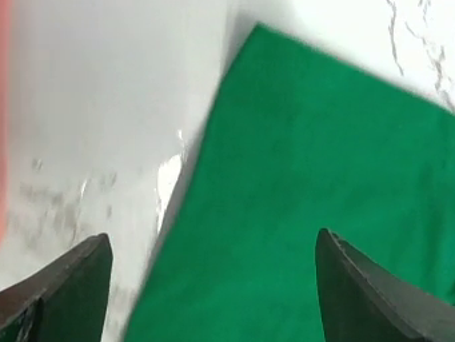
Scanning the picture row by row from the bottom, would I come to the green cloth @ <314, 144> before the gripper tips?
no
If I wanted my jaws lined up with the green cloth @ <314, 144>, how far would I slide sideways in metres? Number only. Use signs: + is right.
0.042
